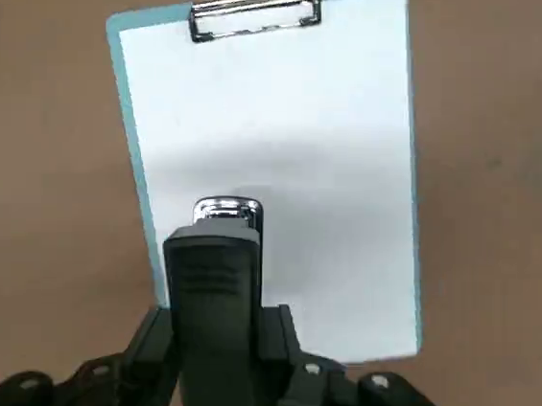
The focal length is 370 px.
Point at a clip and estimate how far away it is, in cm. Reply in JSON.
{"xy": [255, 13], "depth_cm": 27.0}
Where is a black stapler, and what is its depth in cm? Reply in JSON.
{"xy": [212, 304], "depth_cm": 12.2}
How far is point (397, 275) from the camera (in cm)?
31.2
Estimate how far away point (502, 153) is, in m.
0.293
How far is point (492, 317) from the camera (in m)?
0.322
